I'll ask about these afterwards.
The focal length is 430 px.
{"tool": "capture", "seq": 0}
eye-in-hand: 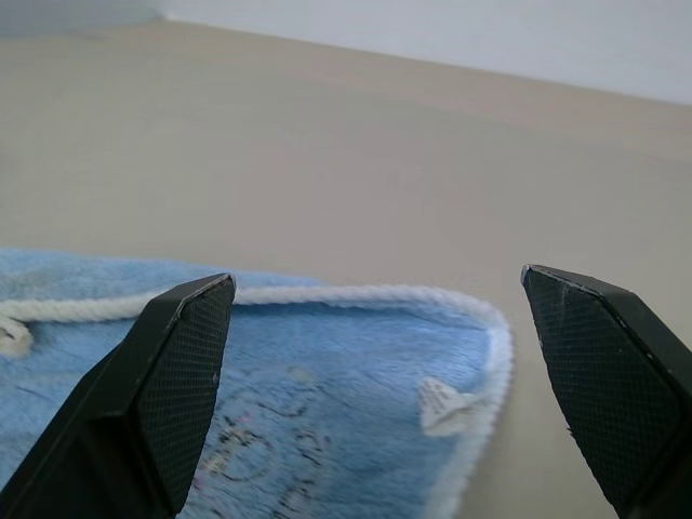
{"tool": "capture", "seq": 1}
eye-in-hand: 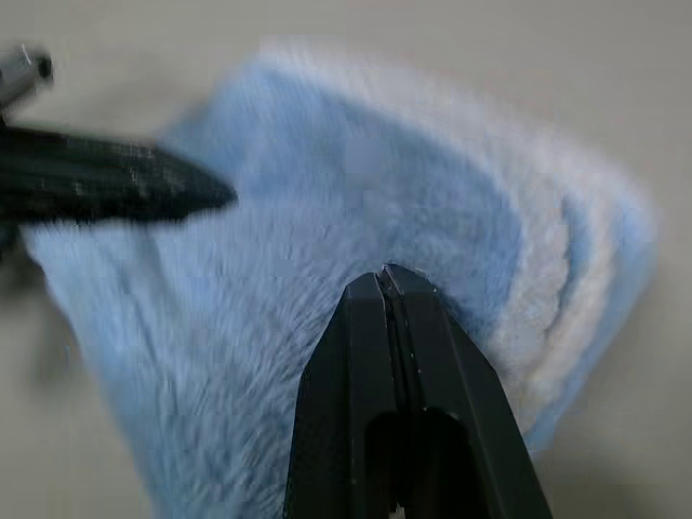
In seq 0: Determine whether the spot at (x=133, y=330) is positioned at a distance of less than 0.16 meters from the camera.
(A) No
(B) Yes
B

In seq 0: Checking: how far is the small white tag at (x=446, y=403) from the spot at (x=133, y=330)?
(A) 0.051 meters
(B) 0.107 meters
B

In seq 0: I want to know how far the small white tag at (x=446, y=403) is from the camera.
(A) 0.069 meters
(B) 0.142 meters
B

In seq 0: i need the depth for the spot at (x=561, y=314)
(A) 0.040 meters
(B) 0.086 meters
B

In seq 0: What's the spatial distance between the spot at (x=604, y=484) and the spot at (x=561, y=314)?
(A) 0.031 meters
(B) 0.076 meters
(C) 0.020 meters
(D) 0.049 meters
A

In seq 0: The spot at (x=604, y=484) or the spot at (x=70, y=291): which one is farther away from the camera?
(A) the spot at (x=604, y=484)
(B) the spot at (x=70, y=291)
B

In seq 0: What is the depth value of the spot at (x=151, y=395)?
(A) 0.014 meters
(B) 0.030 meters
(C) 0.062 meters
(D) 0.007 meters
C

